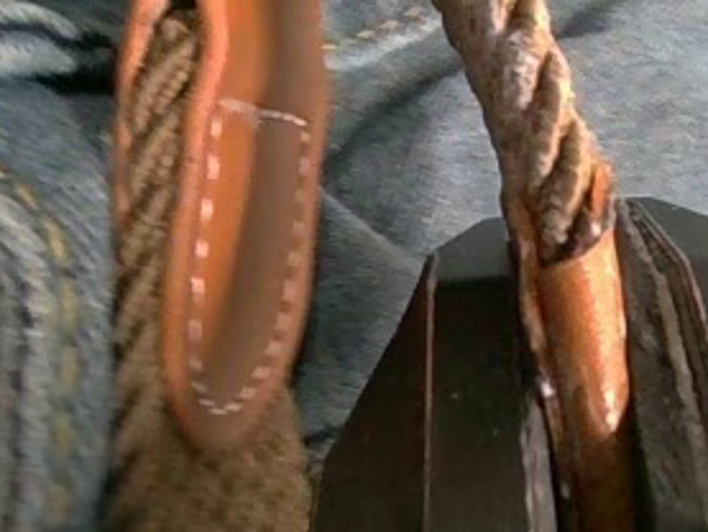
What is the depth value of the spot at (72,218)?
8.5 cm
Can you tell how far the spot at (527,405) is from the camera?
6.5 cm
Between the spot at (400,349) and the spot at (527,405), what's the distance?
1.0 cm
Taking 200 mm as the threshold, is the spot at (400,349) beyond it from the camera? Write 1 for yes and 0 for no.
0
